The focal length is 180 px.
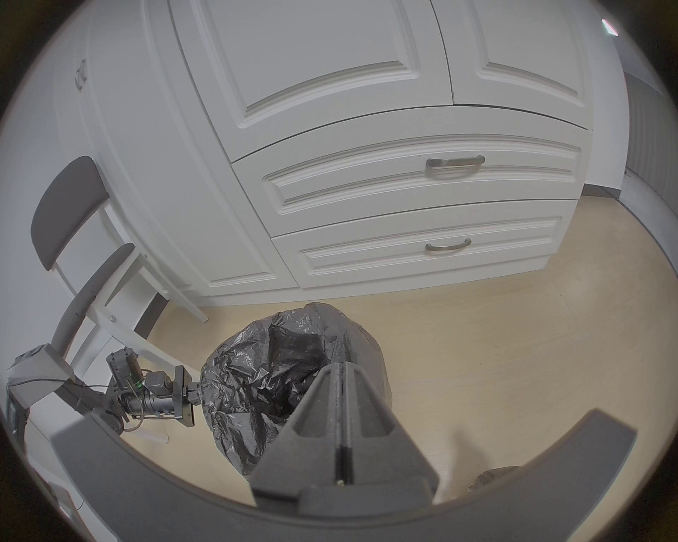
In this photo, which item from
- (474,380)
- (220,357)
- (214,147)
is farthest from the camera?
(474,380)

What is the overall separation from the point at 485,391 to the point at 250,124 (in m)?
0.684

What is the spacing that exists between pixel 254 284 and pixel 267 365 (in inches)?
14.67

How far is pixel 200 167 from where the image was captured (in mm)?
287

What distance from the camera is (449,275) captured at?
457 millimetres

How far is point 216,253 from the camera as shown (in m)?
0.459

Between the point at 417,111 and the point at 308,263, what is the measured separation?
391mm

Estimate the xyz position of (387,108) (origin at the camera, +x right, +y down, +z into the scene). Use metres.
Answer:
(0.073, -0.247, 0.216)

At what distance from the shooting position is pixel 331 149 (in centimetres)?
26.8

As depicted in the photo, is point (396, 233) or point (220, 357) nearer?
point (220, 357)

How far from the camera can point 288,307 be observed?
605 millimetres

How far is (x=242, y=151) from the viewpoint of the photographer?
272 mm

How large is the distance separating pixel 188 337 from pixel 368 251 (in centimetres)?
81.0

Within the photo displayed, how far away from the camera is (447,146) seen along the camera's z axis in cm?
24.1

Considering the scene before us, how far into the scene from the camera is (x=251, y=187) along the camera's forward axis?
1.057 feet

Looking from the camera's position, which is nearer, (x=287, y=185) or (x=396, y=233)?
(x=287, y=185)

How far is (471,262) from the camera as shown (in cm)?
41.1

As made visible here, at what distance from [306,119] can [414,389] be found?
21.72 inches

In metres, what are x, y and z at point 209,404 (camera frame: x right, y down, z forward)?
(-0.163, 0.168, 0.168)

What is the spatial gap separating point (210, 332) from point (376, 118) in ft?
2.731

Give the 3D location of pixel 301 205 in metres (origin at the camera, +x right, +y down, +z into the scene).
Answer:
(-0.076, -0.132, 0.350)

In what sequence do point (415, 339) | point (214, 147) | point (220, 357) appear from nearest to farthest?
point (220, 357), point (214, 147), point (415, 339)

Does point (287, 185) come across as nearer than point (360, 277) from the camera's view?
Yes
